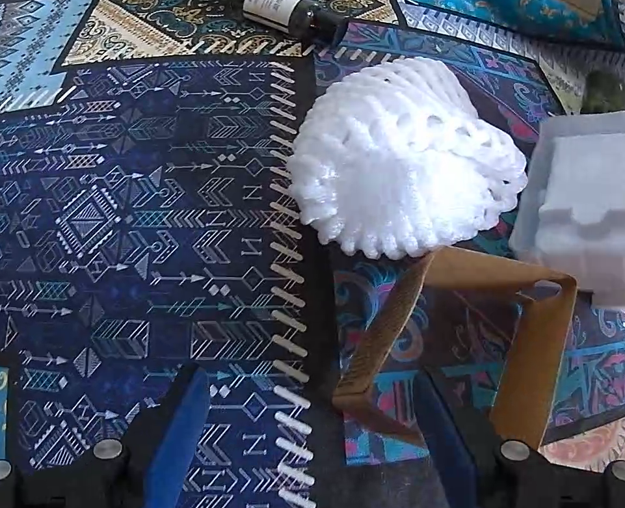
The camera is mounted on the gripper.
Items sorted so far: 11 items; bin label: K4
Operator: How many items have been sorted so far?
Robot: 11 items have been sorted so far.
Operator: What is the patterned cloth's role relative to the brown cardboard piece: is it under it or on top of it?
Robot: Under it
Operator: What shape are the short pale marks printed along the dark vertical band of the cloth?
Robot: They are short, slanted bars like stitches.
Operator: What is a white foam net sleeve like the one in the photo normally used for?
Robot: Protecting fruit or fragile items
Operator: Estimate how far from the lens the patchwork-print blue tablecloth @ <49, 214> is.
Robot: I'd say 15.1 centimeters.
